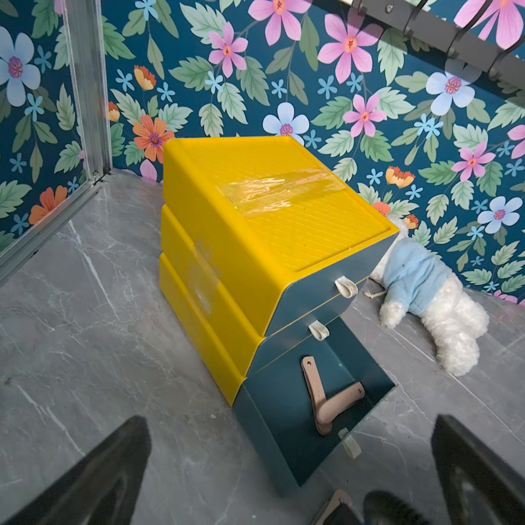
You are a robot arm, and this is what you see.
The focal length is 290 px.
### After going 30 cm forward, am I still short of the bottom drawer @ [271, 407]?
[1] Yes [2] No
2

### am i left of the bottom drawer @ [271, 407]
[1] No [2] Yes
1

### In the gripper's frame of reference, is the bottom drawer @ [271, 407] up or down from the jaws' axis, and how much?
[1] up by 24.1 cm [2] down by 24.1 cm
2

